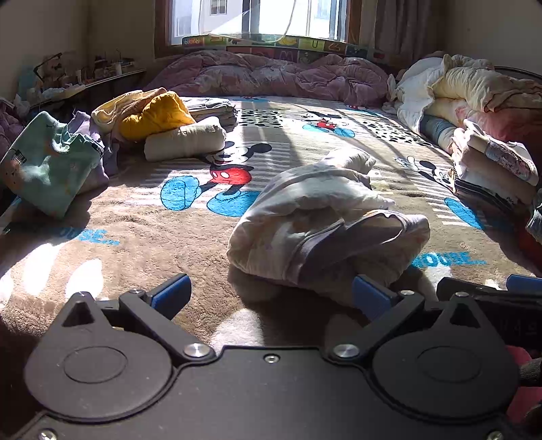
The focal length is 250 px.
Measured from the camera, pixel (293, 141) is 68.3 cm away.
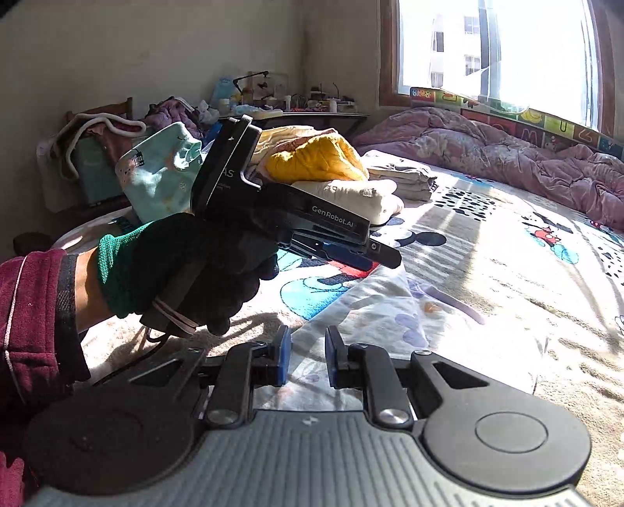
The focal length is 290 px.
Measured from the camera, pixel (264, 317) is 30.6 cm away.
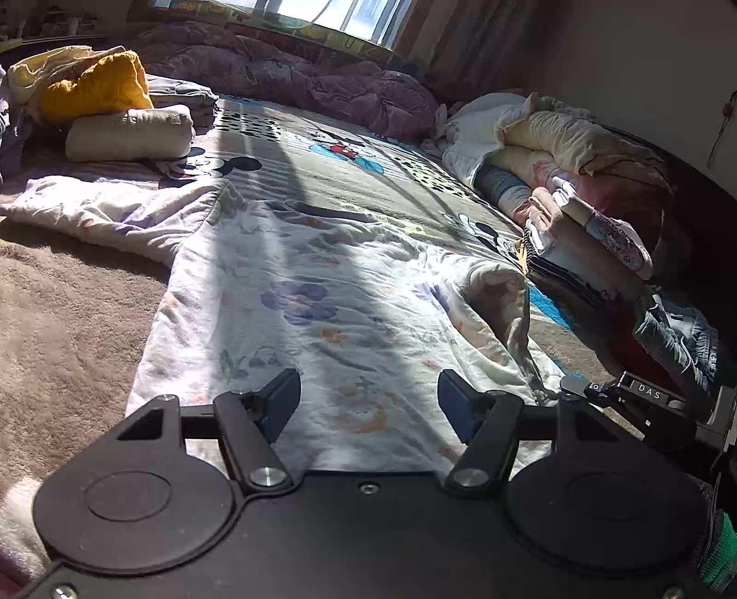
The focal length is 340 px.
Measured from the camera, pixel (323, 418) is 18.9 cm away.
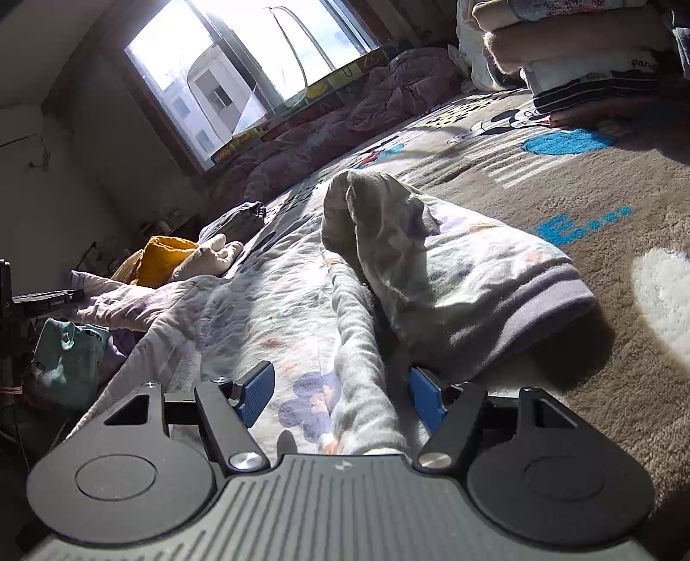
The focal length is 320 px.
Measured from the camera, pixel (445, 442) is 6.2 cm away.
